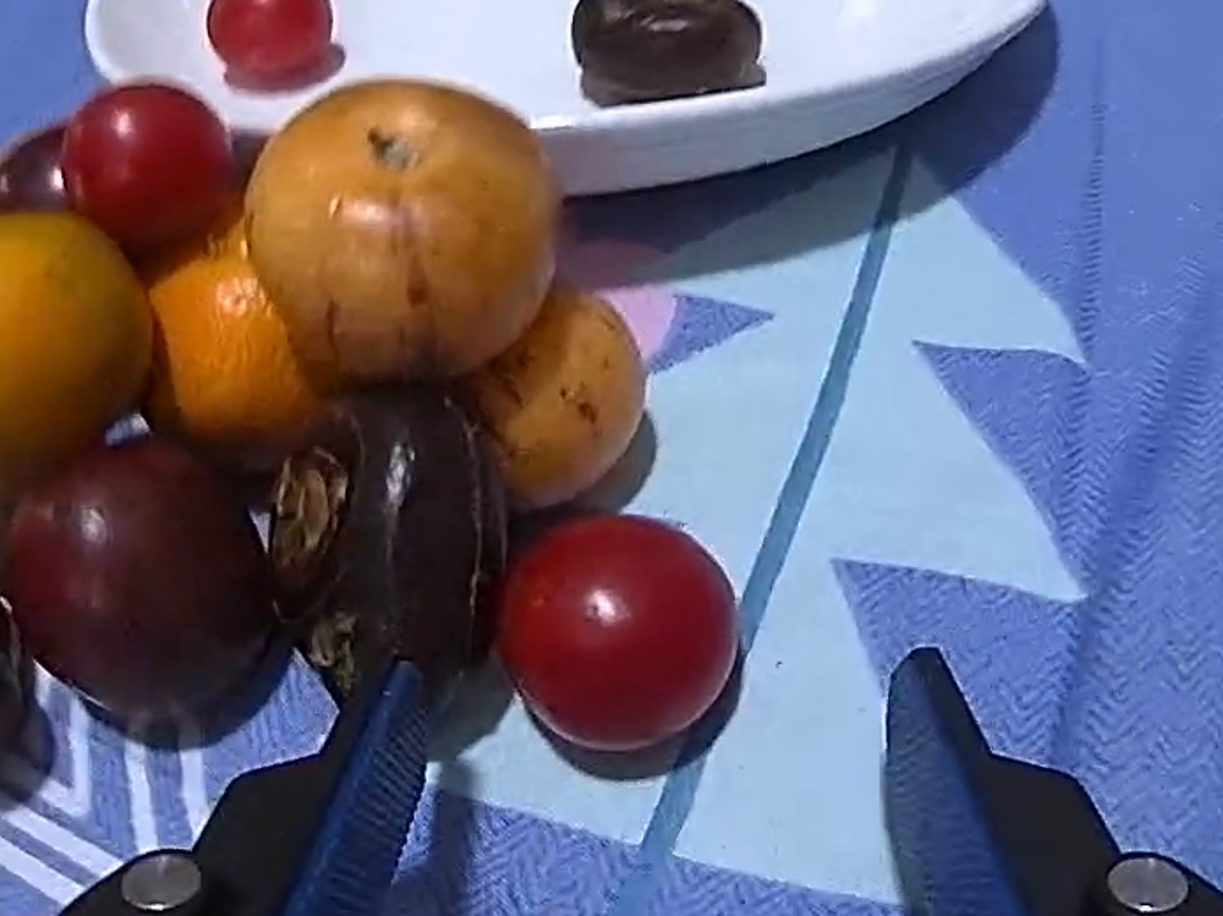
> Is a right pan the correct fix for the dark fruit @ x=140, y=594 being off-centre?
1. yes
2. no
2
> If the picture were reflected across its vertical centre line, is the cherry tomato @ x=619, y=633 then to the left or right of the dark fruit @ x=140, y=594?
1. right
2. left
2
